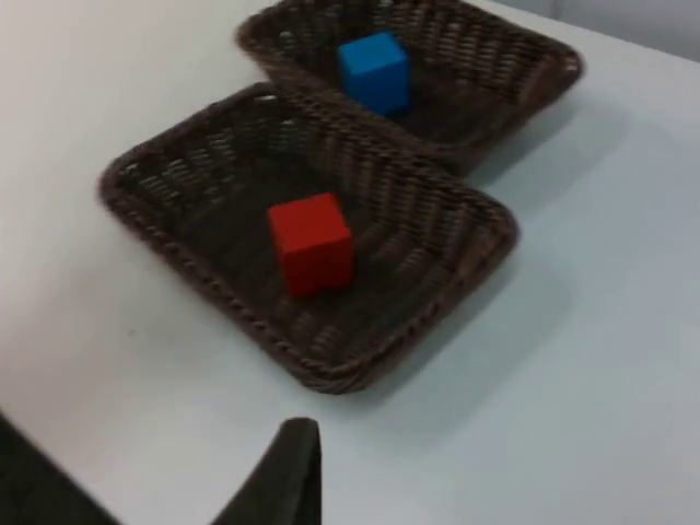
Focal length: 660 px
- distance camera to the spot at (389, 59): 59.4 cm
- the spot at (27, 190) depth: 61.1 cm
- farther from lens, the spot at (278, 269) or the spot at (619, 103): the spot at (619, 103)
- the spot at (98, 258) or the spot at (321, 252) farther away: the spot at (98, 258)
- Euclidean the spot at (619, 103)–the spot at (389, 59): 23.1 cm
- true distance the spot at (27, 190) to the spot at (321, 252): 31.5 cm
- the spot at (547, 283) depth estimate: 50.2 cm
